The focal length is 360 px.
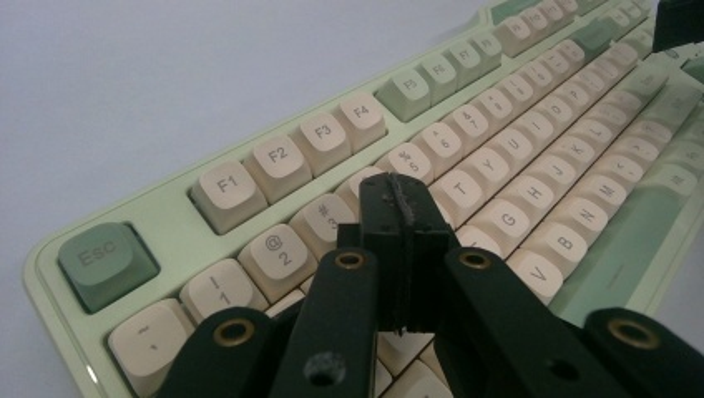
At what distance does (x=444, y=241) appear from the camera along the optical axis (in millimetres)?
74

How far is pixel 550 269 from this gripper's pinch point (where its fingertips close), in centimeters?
5.6

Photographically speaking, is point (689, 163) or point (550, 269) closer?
point (550, 269)

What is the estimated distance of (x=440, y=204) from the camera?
0.12m

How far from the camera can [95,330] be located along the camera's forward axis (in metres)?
0.09

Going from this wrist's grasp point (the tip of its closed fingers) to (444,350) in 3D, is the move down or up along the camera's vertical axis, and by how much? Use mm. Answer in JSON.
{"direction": "down", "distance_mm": 25}

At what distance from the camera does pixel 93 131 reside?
155 millimetres

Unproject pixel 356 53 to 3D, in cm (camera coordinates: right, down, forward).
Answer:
(0.4, -8.7, 21.5)

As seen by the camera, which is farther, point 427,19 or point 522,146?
point 427,19

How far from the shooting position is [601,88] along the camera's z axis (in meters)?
0.18

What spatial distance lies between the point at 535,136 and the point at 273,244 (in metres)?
0.12

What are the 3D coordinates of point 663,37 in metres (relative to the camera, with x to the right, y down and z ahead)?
(0.138, -0.071, 0.158)

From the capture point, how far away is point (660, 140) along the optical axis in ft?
0.53

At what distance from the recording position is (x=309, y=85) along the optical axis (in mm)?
193

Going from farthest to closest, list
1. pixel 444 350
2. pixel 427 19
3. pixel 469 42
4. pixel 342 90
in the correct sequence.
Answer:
pixel 427 19 > pixel 342 90 > pixel 469 42 > pixel 444 350

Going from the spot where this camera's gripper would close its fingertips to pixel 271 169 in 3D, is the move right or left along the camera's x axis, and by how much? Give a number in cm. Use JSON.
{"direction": "left", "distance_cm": 3.5}

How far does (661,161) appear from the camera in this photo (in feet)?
0.53

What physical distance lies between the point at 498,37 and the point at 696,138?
0.339 feet

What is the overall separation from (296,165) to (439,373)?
0.07 metres

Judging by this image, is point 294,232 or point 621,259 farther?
point 621,259

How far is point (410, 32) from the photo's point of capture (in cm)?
23.7

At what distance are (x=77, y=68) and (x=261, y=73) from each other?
0.290ft

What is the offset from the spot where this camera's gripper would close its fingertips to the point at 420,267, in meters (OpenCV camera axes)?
(0.004, 0.008, -0.038)

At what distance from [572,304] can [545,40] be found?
15.1cm

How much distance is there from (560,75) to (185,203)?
0.583 feet

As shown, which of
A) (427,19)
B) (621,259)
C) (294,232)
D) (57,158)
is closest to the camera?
(294,232)

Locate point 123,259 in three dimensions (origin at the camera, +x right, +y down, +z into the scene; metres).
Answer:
(-0.057, 0.015, 0.090)
